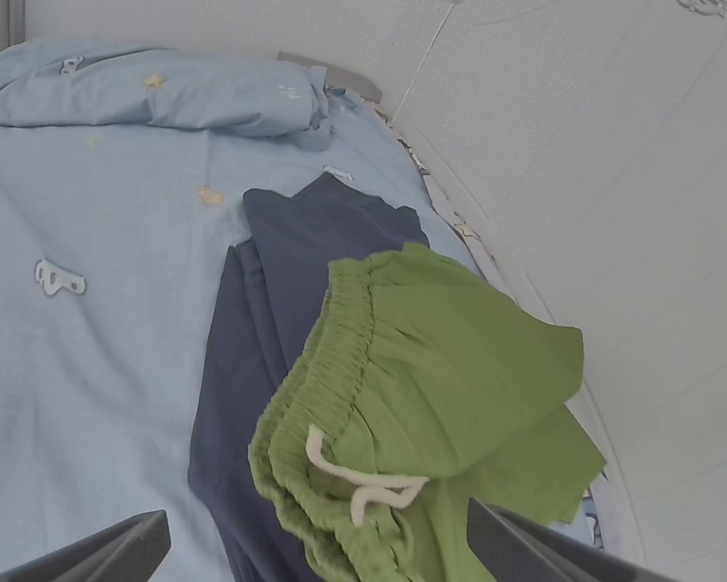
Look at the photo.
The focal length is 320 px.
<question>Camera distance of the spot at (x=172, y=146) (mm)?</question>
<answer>393mm.</answer>
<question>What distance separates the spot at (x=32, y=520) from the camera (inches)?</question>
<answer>3.5in.</answer>
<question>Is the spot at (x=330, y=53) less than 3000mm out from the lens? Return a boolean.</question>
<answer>True</answer>
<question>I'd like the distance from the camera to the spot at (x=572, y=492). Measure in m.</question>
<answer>0.229m.</answer>
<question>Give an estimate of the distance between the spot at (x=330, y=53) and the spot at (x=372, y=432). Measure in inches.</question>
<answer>60.7in.</answer>
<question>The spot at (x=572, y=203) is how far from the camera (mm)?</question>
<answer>420mm.</answer>
